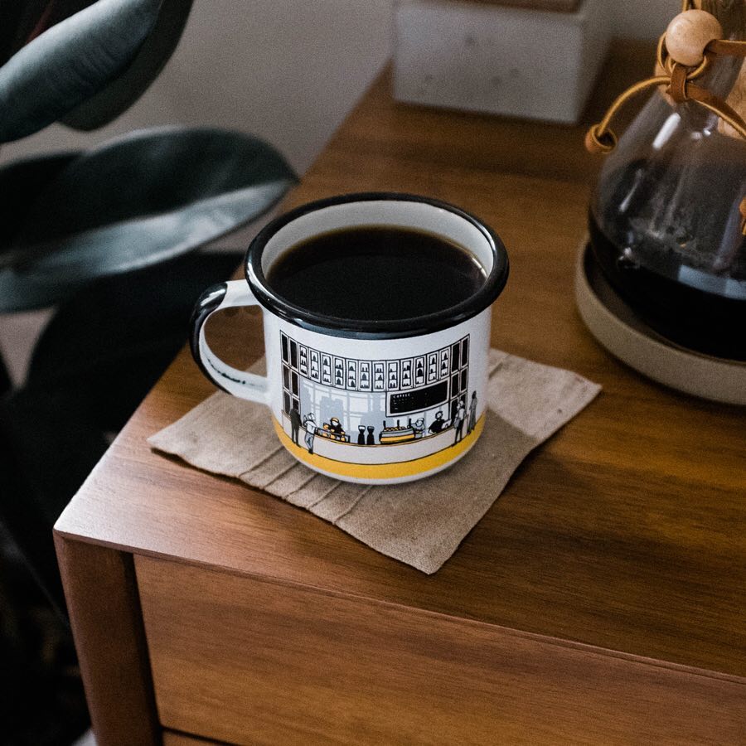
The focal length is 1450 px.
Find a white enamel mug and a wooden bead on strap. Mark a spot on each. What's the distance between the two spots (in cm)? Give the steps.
White enamel mug: pixel (365, 361), depth ≈ 50.7 cm
Wooden bead on strap: pixel (691, 36), depth ≈ 51.3 cm
Gap across the image ≈ 16.3 cm
Depth gap = 51.3 - 50.7 = 0.6 cm
Straight-line distance = √(gap across the image² + depth gap²) = √(16.3² + 0.6²) = 16.3 cm
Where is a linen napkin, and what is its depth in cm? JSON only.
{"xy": [400, 506], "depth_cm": 54.7}
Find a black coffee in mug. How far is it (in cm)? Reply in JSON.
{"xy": [376, 273], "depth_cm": 54.5}
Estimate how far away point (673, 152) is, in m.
0.58
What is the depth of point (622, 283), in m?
0.60
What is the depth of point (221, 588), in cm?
54.3
